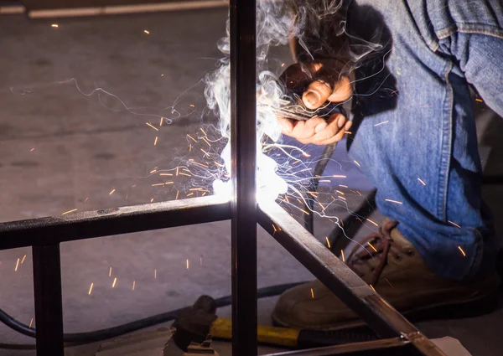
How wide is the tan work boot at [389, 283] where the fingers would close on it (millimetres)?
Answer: 111
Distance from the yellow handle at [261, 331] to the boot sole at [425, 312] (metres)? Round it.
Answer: 0.23
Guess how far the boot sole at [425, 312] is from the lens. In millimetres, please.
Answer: 1254
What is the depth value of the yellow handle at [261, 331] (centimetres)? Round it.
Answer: 119
